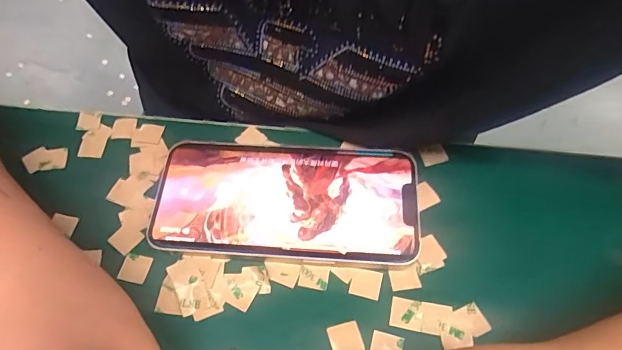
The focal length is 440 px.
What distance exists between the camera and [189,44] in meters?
0.27

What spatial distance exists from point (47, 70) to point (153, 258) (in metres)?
1.31

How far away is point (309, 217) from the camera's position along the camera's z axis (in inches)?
9.40

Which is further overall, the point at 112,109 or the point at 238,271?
the point at 112,109

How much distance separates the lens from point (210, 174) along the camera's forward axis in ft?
0.83

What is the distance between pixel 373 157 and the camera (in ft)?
0.85

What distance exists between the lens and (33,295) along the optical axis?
0.467 ft

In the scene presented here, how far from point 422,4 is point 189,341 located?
0.619ft

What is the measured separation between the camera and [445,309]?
0.726ft

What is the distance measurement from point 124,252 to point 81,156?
3.03 inches

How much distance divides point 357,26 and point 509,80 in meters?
0.08

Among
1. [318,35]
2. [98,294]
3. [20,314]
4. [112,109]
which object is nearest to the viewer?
[20,314]

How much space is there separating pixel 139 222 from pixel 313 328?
113 millimetres

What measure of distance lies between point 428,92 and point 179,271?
0.17m

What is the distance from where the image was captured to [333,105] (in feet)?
0.86

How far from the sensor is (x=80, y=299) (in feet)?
0.49

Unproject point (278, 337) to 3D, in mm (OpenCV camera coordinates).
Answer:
(-16, 80, 213)

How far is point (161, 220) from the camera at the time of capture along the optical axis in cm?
23.9

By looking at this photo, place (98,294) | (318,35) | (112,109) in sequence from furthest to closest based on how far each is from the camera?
(112,109) → (318,35) → (98,294)

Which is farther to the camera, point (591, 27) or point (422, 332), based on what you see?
point (422, 332)

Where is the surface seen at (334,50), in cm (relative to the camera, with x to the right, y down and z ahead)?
(1.2, -6.7, 24.6)

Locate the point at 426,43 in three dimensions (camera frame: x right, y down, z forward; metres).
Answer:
(0.052, -0.059, 0.207)

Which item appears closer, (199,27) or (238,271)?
(238,271)
